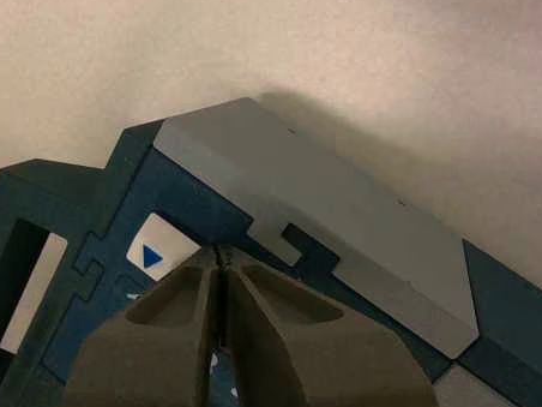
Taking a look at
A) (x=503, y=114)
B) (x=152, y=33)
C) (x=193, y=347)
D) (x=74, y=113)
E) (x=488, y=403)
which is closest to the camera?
(x=193, y=347)

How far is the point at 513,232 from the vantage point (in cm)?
21.4

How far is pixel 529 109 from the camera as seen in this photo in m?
0.20

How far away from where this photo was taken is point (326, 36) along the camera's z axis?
21.2 centimetres

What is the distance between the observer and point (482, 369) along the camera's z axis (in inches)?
5.52

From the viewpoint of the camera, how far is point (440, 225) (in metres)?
0.21

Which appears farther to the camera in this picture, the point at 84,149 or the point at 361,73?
the point at 84,149

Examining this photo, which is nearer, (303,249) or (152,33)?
(303,249)

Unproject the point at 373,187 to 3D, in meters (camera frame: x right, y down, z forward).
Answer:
(0.037, -0.006, 0.202)

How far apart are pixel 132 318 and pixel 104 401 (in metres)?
0.02

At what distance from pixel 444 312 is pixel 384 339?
5.9 cm

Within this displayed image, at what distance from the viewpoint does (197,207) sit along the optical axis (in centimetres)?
14.9

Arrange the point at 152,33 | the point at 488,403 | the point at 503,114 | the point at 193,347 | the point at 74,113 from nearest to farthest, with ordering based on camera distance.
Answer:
the point at 193,347, the point at 488,403, the point at 503,114, the point at 152,33, the point at 74,113

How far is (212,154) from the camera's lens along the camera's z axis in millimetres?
144

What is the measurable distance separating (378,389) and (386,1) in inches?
6.60

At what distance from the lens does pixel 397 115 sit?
0.21 m

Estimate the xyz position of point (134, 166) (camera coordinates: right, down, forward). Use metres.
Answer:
(-0.042, -0.011, 0.151)

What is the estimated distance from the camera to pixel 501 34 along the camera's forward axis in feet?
0.65

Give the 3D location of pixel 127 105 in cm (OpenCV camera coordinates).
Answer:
(-7.1, -4.9, 24.4)

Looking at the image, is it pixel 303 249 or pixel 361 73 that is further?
pixel 361 73

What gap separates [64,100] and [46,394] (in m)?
0.14

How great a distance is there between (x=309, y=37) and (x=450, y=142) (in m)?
0.07

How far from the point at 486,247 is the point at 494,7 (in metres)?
0.09
